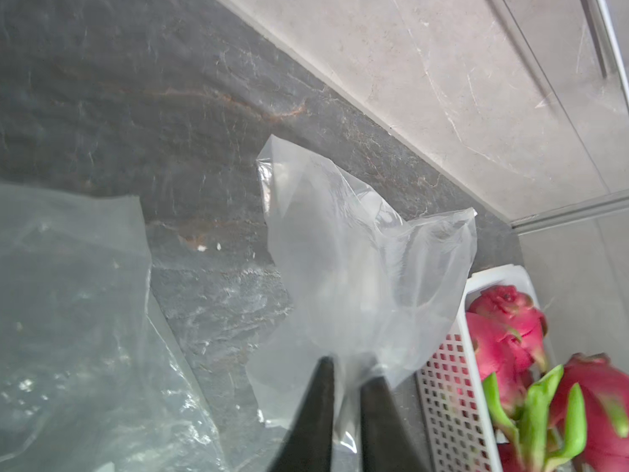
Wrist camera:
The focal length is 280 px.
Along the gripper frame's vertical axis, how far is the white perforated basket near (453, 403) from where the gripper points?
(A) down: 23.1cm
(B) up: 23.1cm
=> (A) down: 23.1cm
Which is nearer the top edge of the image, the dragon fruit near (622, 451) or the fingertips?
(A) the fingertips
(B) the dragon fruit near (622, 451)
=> (A) the fingertips
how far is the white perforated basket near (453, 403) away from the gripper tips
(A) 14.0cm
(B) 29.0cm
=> (B) 29.0cm
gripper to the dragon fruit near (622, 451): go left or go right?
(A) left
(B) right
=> (B) right
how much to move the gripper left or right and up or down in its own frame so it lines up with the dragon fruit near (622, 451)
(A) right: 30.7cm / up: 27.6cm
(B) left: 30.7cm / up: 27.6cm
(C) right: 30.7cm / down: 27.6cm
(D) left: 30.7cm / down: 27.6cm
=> (C) right: 30.7cm / down: 27.6cm
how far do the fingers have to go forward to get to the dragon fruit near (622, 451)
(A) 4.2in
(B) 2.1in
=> (A) 4.2in
